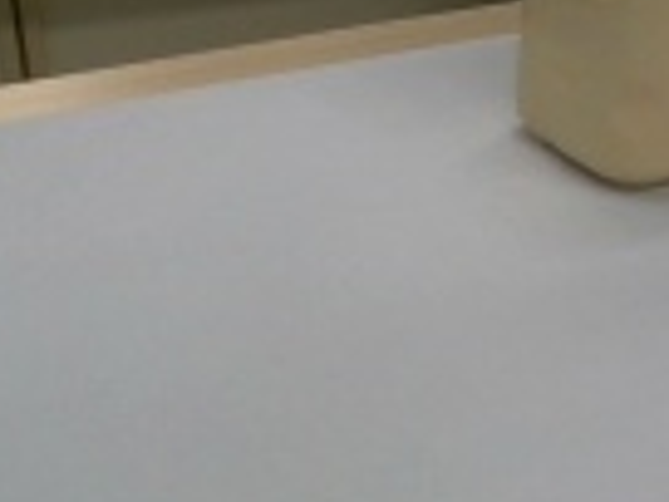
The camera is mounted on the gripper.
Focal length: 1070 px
Looking at this photo, would you say the surface at [459, 209] is nearer to the camera than the surface at [218, 110]?
Answer:
Yep
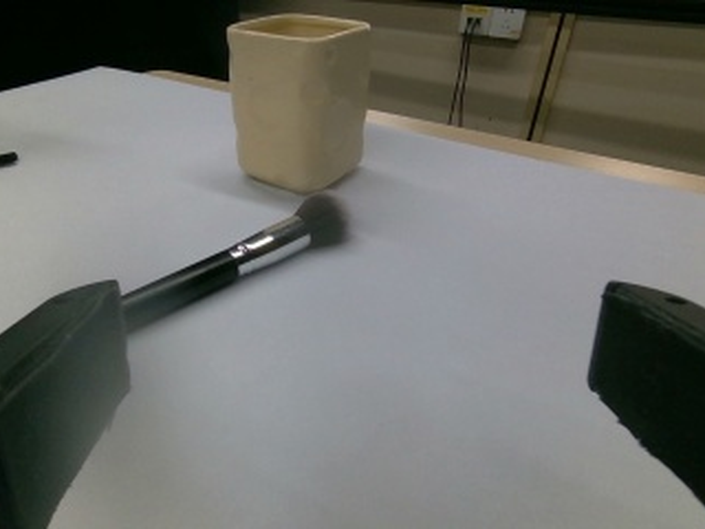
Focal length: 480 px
Looking at this photo, would you say the surface at [190, 448] is nearer to the camera than the surface at [49, 51]?
Answer:
Yep
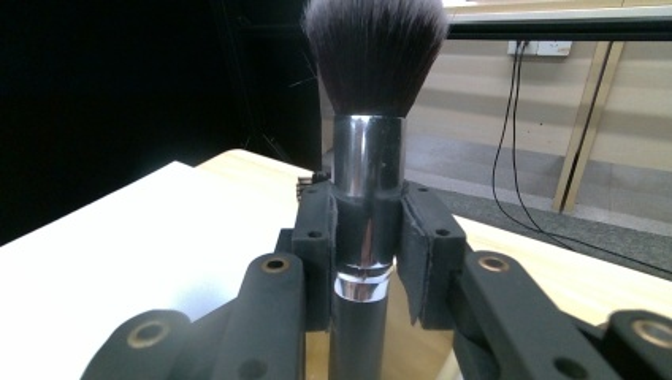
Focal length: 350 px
Looking at this photo, would you say the surface at [378, 119] is nearer to the camera than the surface at [652, 106]?
Answer:
Yep
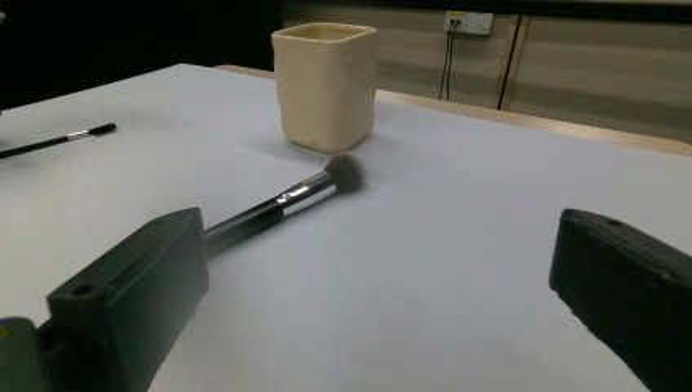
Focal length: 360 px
Looking at this photo, would you say the surface at [558, 116] is nearer to the camera than the surface at [527, 134]?
Answer:
Nope
